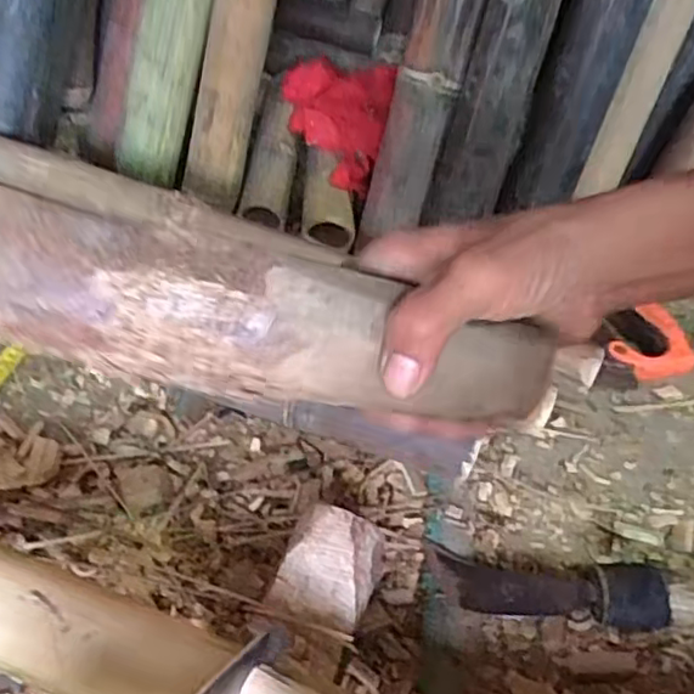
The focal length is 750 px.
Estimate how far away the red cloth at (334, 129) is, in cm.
88.8
